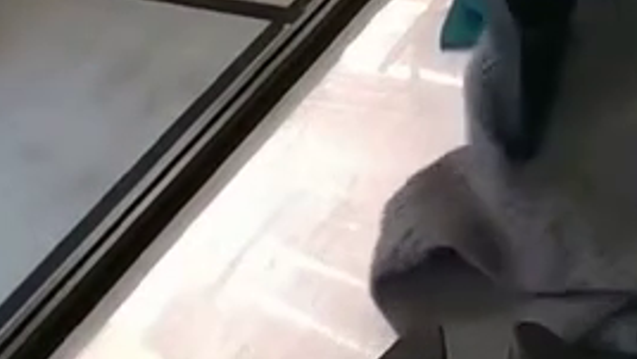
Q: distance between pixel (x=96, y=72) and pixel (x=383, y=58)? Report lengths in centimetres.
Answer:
approximately 229.6 centimeters
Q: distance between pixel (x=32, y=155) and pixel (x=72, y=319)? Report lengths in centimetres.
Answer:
approximately 212.7 centimeters
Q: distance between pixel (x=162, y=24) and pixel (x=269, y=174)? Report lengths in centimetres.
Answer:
approximately 235.9 centimeters
